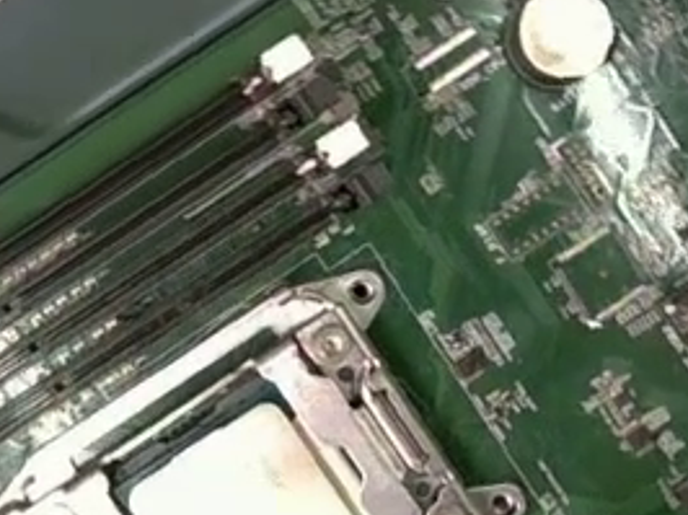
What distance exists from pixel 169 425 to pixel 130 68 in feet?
0.249

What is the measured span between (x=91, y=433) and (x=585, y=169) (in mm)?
121

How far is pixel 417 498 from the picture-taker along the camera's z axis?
0.225m

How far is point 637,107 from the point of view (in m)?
0.229

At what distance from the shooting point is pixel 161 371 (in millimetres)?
220

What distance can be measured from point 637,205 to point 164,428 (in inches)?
4.46

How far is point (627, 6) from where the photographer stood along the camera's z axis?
0.747 feet

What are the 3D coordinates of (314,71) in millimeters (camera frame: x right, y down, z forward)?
(-6, -38, 208)

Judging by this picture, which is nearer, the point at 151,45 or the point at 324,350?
the point at 151,45

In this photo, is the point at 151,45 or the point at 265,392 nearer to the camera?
the point at 151,45

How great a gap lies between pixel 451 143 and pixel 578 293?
0.043 metres

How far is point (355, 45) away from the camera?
222 millimetres

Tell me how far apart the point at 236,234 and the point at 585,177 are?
0.077m

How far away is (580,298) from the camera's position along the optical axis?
0.754 ft

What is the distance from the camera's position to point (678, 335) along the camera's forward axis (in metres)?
0.232

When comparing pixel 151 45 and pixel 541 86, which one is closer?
pixel 151 45

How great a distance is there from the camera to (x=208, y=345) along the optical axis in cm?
22.0

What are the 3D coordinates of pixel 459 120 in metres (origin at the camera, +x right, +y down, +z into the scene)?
(0.025, -0.030, 0.225)

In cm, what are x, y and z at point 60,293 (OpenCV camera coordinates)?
(-6.1, 0.8, 21.7)

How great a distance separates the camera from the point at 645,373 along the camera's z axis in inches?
9.13
